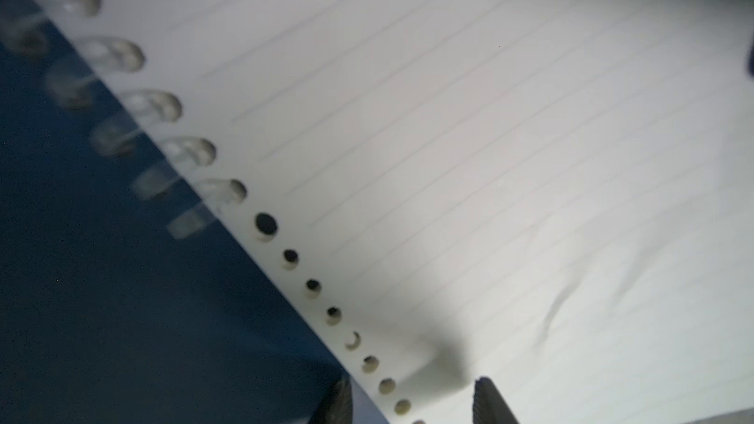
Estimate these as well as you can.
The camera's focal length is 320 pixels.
Where does the spiral binding near (131,55) sit laterally compared with the fingertips in inches? Tell me briefly.
Answer:
2 in left, more or less.
